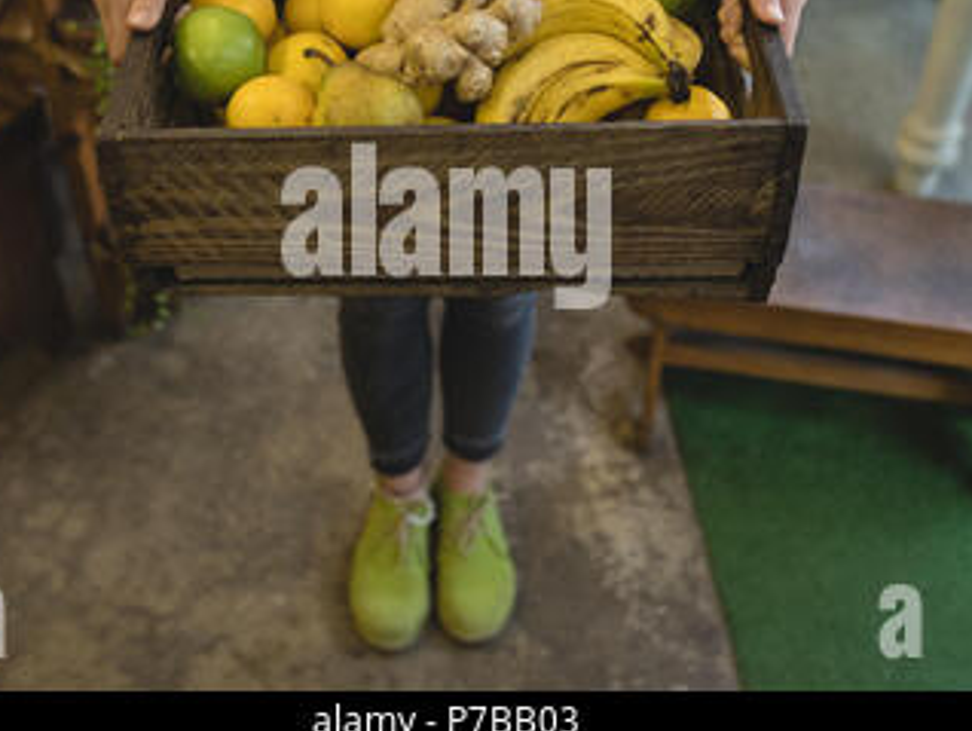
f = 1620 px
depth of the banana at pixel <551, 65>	46 in.
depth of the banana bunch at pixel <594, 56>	46 in.
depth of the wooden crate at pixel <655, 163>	42 in.
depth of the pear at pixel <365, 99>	43 in.
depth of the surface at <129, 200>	43 in.
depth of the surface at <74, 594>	70 in.
